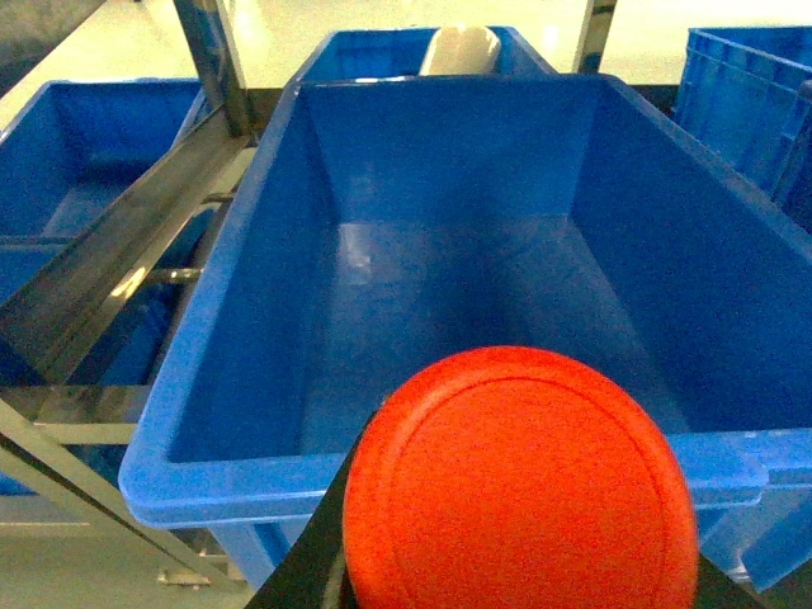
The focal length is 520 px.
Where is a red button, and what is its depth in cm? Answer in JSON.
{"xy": [520, 484], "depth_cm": 5.9}
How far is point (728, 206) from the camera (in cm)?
35.3
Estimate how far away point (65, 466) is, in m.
0.499
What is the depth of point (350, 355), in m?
0.484
